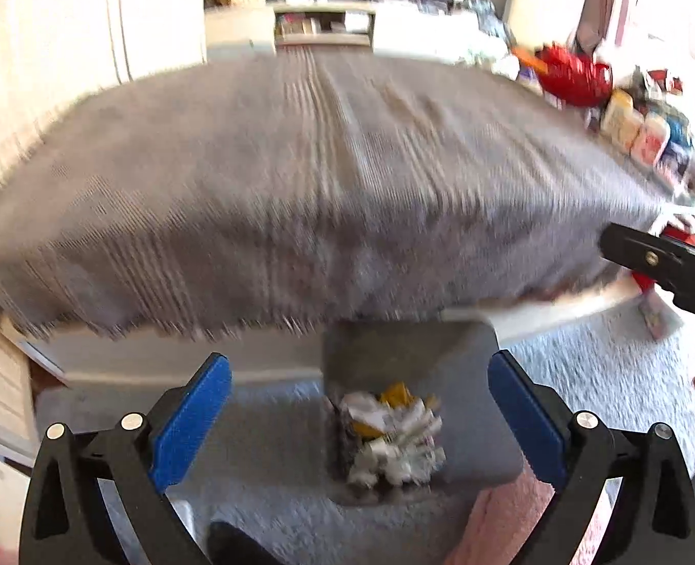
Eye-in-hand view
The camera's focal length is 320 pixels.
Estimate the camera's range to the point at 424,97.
0.359 m.
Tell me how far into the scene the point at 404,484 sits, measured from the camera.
0.342 m.
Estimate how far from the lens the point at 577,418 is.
0.064 m.
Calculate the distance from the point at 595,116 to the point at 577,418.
0.779 m.
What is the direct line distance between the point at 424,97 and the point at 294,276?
0.299 m.
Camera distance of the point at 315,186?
0.215 m.
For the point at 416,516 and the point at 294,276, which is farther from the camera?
The point at 416,516.
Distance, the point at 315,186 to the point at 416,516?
0.478 m.
